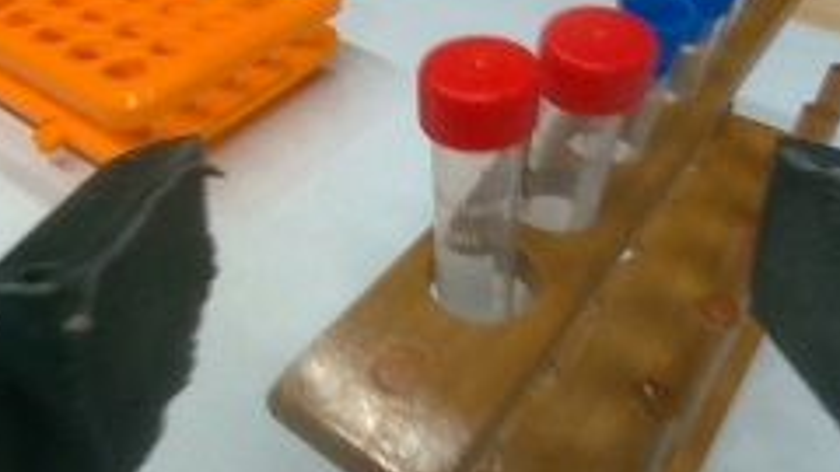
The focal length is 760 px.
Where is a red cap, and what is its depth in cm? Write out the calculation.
Pixel: (481, 71)
Endpoints: (418, 92), (537, 92)
Apparent size = 537 - 418 = 119 px
True size ≈ 1.7 cm
Distance = focal length × true size / apparent size = 760 × 1.7 / 119 = 10.9 cm
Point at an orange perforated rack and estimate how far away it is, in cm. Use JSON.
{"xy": [120, 22], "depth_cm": 31.5}
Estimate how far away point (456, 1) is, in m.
0.42
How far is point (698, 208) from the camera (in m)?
0.27
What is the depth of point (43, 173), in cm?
31.0
